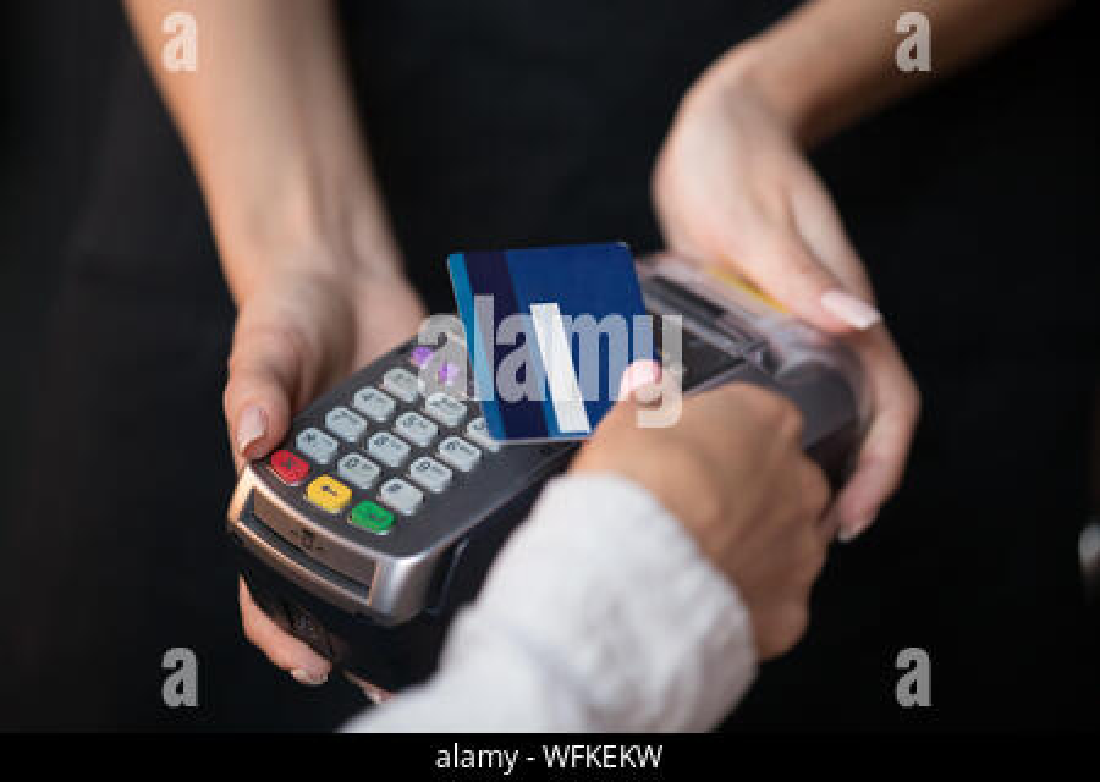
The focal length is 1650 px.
the blue credit card seen at (551,336) - width (mm): 56
the payment terminal keypad seen at (385,450) z distance from camera (mm): 479
